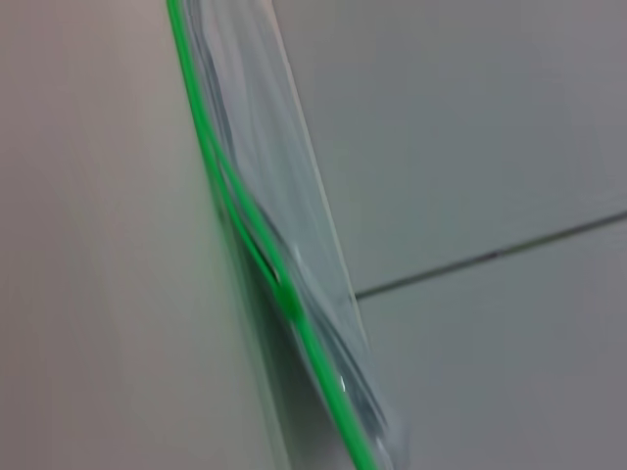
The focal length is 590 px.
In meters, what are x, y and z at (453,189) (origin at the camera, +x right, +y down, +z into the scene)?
(0.097, -0.034, 0.435)

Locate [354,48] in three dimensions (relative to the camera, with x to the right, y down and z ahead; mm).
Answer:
(27, -152, 481)

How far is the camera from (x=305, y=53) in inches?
19.42

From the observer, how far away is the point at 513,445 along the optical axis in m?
0.400

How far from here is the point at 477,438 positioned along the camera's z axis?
407 mm

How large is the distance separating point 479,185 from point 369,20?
166 millimetres

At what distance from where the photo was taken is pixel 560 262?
0.405 meters

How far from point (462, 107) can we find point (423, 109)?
0.029m

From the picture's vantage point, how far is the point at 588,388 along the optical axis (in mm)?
391

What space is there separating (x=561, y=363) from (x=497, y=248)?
0.285 feet

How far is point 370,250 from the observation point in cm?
44.5

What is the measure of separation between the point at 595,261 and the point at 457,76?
16.8 centimetres

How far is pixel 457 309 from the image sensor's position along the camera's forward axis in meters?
0.420

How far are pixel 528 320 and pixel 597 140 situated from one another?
0.135 metres

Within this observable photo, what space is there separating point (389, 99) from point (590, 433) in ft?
0.900

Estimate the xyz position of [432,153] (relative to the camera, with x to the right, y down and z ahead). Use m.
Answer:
(0.084, -0.062, 0.445)

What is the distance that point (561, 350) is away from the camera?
0.397 meters

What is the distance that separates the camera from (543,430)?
15.57 inches
